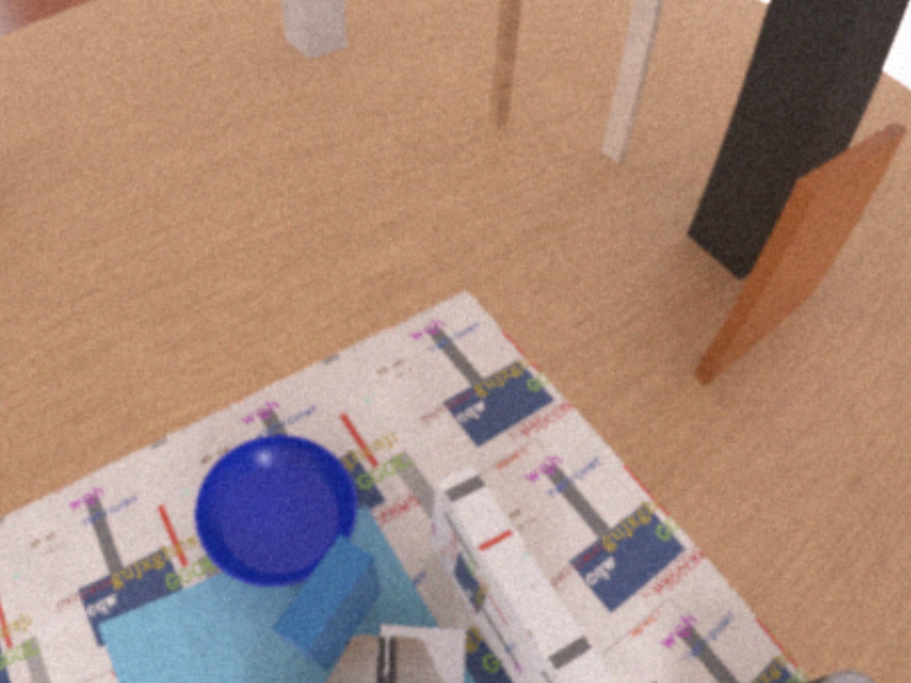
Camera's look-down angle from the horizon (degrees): 52
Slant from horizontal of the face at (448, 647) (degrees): 0
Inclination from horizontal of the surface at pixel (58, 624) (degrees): 0
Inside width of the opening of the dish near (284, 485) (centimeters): 13
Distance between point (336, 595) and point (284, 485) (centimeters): 17
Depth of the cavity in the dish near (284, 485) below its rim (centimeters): 2
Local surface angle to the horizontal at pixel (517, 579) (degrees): 1
